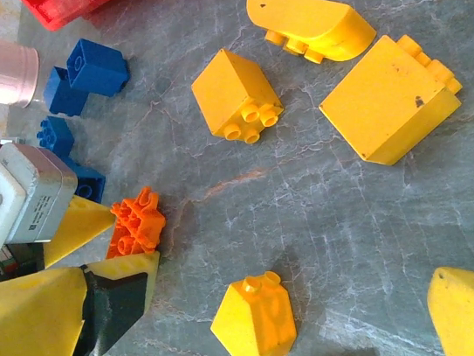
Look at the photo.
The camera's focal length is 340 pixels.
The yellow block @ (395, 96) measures 5 centimetres across.
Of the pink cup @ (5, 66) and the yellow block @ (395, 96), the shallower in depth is the yellow block.
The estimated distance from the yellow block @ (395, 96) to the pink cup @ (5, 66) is 52 centimetres.
